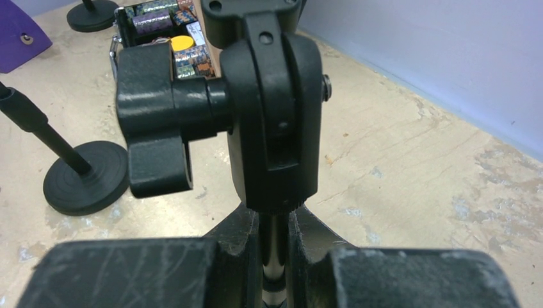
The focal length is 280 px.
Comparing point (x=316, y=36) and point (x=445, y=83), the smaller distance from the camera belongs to point (x=445, y=83).
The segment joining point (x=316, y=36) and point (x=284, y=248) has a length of 56 cm.
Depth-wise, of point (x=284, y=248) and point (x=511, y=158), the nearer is point (x=284, y=248).
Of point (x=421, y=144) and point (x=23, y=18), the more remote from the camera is point (x=23, y=18).
